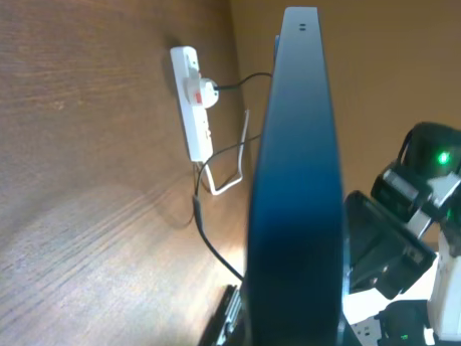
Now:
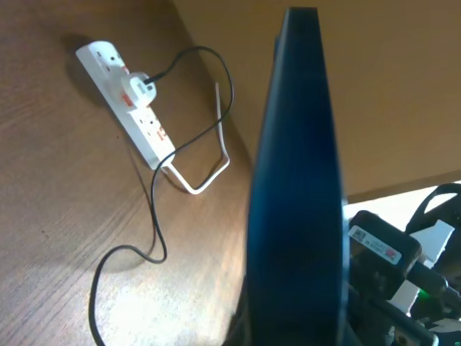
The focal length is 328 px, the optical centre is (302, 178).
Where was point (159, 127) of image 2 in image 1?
[207, 127]
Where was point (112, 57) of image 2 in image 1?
[194, 62]
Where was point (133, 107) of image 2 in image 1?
[199, 104]
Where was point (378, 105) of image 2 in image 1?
[380, 166]
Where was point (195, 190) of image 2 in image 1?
[215, 191]
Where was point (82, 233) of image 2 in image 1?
[138, 191]
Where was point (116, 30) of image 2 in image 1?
[196, 42]
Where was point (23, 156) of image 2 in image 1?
[122, 114]
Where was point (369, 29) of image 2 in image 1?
[388, 103]
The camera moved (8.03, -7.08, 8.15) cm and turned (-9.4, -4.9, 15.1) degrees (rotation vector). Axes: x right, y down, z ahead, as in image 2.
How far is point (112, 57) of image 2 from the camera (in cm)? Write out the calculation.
In image 1: (194, 62)
Lens distortion: small
Corrected for the turn = (194, 62) rotated by (9.4, 4.9, -15.1) degrees = (184, 33)
Shift in x = 184 - 112 = 72 px
Pixels from centre = 184 - 302 = -118 px
Depth = (focal length * move right - pixels from centre * move ahead) / shift = (328 * 8.03 - (-118) * 8.15) / 72 = (2633.84 - (-961.7)) / 72 = 3595.54 / 72 = 49.9 cm
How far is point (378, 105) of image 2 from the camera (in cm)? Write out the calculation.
In image 1: (380, 166)
Lens distortion: small
Corrected for the turn = (380, 166) rotated by (9.4, 4.9, -15.1) degrees = (399, 86)
Shift in x = 399 - 378 = 21 px
Pixels from centre = 399 - 302 = 97 px
Depth = (focal length * move right - pixels from centre * move ahead) / shift = (328 * 8.03 - 97 * 8.15) / 21 = (2633.84 - 790.55) / 21 = 1843.29 / 21 = 87.8 cm
